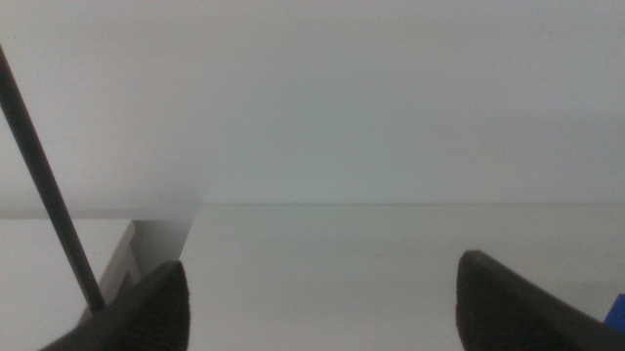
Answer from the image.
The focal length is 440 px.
Moving straight along its axis, the tool tip reaches the level of the dark pole near 16,112 after 0.302 m.
Lining my fingers up with the dark pole near 16,112 takes a sideways move of 0.276 m left.
